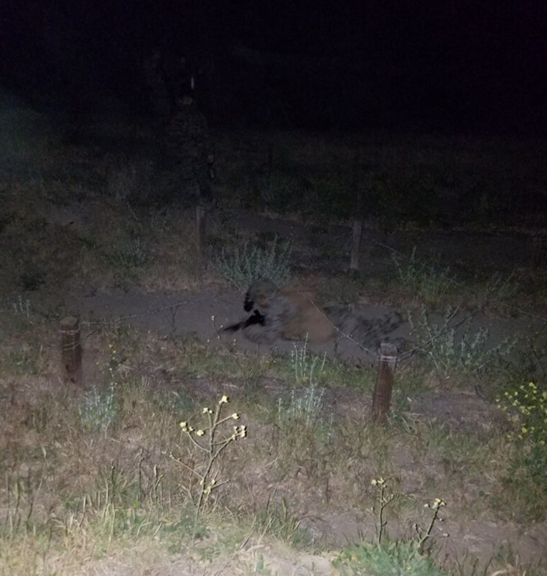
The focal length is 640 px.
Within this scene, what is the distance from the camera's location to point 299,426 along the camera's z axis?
195 inches

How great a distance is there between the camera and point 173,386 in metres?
5.69

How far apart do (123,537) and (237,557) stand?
59 cm

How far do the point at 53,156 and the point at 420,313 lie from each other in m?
9.96

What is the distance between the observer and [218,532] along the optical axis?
3466 mm

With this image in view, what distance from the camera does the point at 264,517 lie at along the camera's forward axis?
12.6 ft

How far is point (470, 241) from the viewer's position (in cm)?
1141

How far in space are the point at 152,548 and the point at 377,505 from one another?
1666 millimetres

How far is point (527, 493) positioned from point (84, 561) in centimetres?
298

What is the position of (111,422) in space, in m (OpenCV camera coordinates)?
(-1.24, 1.03, 4.85)

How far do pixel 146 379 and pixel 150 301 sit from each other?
2346mm

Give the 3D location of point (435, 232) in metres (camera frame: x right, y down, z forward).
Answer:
(3.02, -1.03, 11.87)

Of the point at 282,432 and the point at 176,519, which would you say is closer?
the point at 176,519

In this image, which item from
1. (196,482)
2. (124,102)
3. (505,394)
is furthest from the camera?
(124,102)

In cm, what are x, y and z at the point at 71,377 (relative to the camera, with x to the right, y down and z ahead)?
(-168, 75, 530)

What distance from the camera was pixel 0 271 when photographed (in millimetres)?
8297

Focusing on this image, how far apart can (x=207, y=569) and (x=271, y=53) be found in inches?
877

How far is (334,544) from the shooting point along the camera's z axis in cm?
383

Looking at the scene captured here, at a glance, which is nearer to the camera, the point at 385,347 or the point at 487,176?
the point at 385,347

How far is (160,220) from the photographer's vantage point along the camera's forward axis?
33.0 feet

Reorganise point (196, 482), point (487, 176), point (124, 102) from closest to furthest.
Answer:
point (196, 482)
point (487, 176)
point (124, 102)

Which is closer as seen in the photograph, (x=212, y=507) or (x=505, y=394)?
(x=212, y=507)

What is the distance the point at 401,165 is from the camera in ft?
55.2
